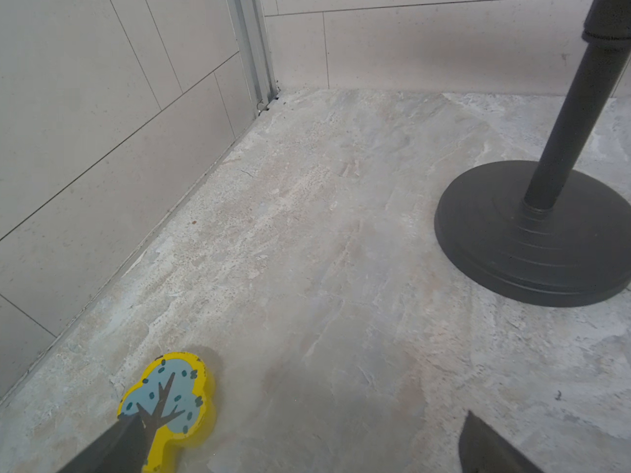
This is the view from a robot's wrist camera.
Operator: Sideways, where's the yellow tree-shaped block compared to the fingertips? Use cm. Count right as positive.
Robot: -6.8
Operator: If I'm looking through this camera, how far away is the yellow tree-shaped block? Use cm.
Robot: 17.3
